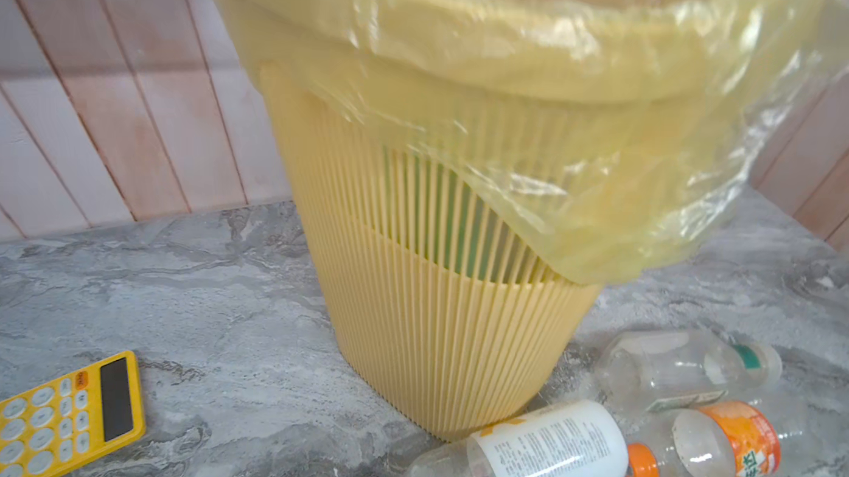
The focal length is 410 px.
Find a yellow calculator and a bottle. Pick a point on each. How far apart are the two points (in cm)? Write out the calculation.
Yellow calculator: at (18, 443), depth ~ 31.0 cm
Bottle: at (660, 370), depth ~ 32.8 cm
Gap in the image plane ~ 49.9 cm
Depth gap = 32.8 - 31.0 = 1.8 cm
Total distance = sqrt(gap in the image plane**2 + depth gap**2) = sqrt(49.9**2 + 1.8**2) = 49.9 cm
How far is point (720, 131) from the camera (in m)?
0.13
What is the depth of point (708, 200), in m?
0.15
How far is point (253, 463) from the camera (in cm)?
32.4
